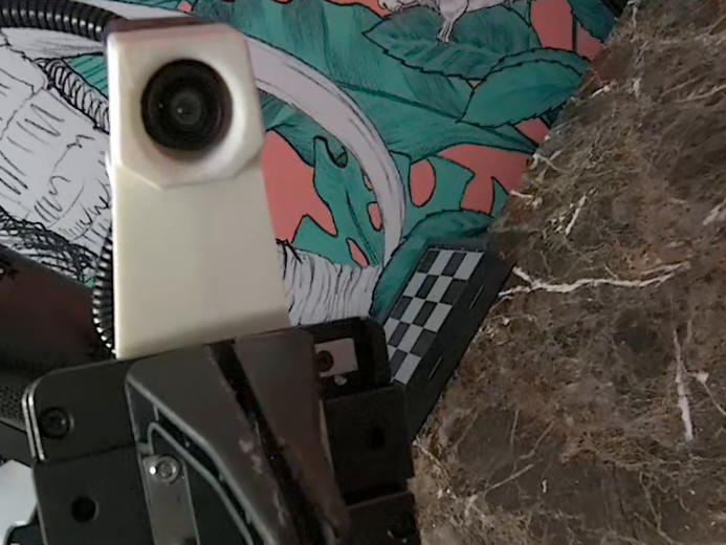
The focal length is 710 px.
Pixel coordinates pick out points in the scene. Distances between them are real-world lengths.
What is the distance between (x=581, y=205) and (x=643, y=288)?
0.144 metres

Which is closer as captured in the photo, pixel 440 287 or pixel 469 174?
pixel 440 287

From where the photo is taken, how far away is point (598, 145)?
0.700 meters

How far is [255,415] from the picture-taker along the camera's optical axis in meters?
0.150

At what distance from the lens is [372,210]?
31.11 inches

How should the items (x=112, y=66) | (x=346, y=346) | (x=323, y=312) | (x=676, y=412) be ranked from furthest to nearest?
(x=323, y=312), (x=676, y=412), (x=346, y=346), (x=112, y=66)

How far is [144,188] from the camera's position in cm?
17.3

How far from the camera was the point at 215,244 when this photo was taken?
0.182 metres

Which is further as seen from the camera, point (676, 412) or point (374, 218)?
point (374, 218)

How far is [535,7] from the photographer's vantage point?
2.745ft

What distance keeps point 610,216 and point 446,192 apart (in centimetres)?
23.1

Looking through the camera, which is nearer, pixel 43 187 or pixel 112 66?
pixel 112 66

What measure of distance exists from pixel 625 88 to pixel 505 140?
0.499 ft

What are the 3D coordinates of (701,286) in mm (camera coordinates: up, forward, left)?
(-13, 499, -227)

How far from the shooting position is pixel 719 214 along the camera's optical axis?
1.725 ft

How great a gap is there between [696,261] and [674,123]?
6.16 inches

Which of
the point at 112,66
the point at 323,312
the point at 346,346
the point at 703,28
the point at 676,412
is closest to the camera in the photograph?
the point at 112,66

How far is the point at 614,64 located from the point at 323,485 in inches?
28.42

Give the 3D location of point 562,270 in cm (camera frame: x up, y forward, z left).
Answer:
(-0.3, 63.4, -17.1)

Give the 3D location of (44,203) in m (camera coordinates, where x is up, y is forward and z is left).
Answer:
(0.059, 0.674, 0.311)

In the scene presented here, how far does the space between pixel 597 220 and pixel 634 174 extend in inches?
1.79

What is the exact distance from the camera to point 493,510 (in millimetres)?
529

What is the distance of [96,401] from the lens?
17.1 cm
